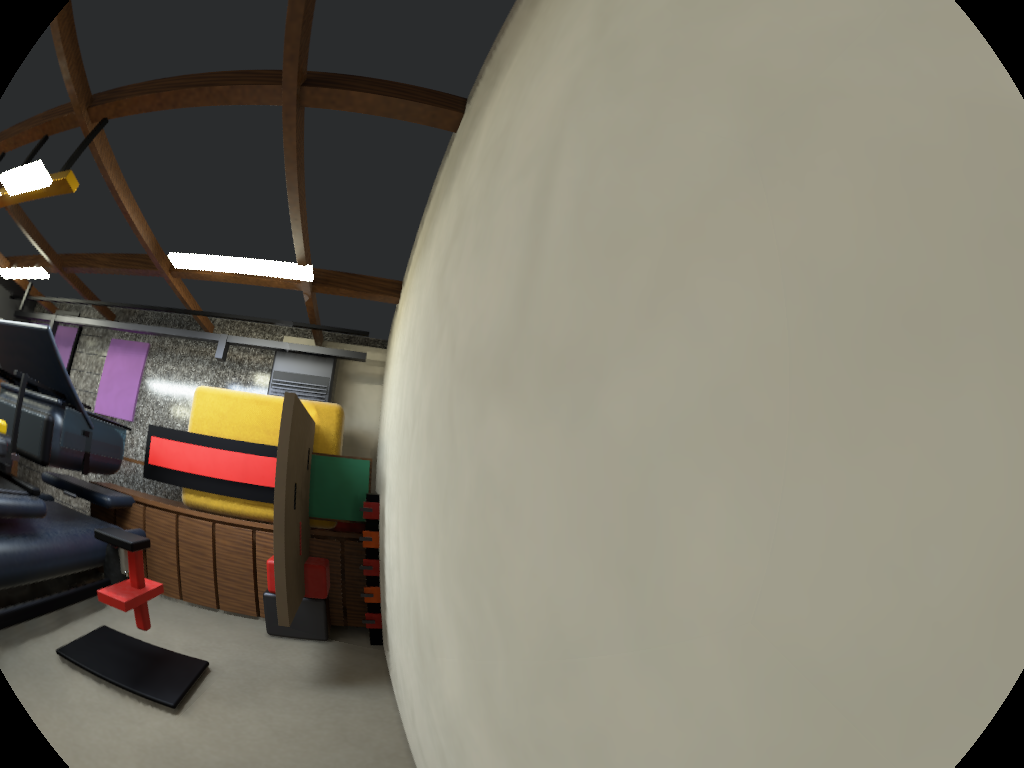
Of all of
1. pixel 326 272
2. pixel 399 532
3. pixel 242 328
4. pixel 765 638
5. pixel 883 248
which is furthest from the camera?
pixel 242 328

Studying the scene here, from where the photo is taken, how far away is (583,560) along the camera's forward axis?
304 millimetres

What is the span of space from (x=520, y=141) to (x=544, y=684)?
0.933m

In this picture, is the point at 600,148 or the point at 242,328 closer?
the point at 600,148

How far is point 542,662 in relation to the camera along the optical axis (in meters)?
0.329

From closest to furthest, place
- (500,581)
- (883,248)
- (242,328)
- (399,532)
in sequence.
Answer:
(883,248) → (500,581) → (399,532) → (242,328)

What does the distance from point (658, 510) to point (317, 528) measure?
458.6cm

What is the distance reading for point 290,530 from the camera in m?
2.463

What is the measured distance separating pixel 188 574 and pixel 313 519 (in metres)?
2.012

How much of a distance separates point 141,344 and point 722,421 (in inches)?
276.93

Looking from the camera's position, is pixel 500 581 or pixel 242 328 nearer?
pixel 500 581

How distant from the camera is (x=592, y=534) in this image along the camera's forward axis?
30.0 centimetres

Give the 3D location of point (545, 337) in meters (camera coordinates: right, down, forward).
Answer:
(0.042, -0.058, 0.436)

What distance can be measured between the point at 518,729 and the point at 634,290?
23.53 inches

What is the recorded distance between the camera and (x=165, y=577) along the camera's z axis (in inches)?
93.55

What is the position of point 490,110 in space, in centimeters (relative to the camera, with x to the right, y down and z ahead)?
(-7.6, -97.1, 99.1)

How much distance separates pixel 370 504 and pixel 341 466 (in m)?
0.714

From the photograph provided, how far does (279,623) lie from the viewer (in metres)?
1.967

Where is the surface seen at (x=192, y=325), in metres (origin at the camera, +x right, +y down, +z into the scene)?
(-5.205, -0.953, 4.033)

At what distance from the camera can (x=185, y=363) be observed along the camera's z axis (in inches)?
152.26

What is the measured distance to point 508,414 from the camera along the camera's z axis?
0.515 metres

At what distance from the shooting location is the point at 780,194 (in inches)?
6.08

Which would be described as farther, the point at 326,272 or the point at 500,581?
the point at 326,272
